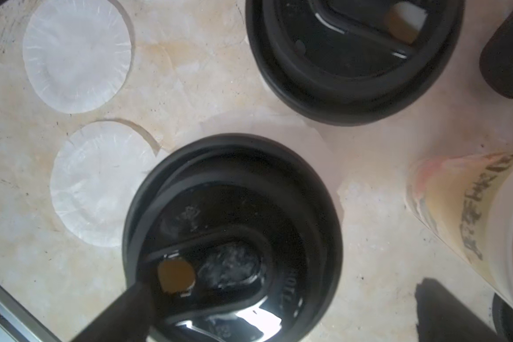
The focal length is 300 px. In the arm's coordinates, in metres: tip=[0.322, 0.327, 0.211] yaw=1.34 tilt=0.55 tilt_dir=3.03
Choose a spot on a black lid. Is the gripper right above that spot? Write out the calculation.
Black lid: pixel (234, 246)
Where the gripper would land: (284, 290)
Error right in the picture: about -0.019 m
Error up in the picture: about 0.014 m
Picture right, in the arm's axes = (cos(yaw), sin(yaw)) = (cos(1.34), sin(1.34)) = (0.229, 0.973)
Picture up, in the arm's axes = (-sin(yaw), cos(yaw)) = (-0.973, 0.229)
Move = error right * picture right + error up * picture up = -0.019 * (0.229, 0.973) + 0.014 * (-0.973, 0.229) = (-0.018, -0.015) m
New position = tip + move = (0.322, 0.327) + (-0.018, -0.015) = (0.304, 0.312) m
Length of the move = sqrt((-0.018)^2 + (-0.015)^2) = 0.023 m
Lined up (within 0.02 m)? 0.023 >= 0.02, so no
